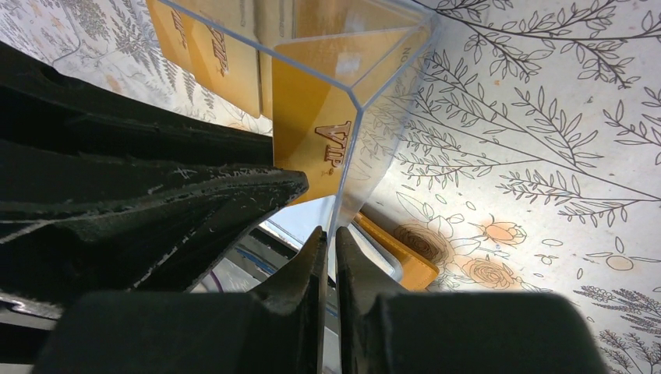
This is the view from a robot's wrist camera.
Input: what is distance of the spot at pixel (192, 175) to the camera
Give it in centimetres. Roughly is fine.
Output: 10 cm
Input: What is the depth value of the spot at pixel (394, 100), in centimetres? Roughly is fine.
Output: 14 cm
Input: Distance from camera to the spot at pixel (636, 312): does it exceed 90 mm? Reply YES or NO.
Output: YES
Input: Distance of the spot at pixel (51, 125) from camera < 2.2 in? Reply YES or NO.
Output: NO
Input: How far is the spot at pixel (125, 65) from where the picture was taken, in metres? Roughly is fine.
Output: 0.28 m
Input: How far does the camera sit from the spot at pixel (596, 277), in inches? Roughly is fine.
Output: 6 in
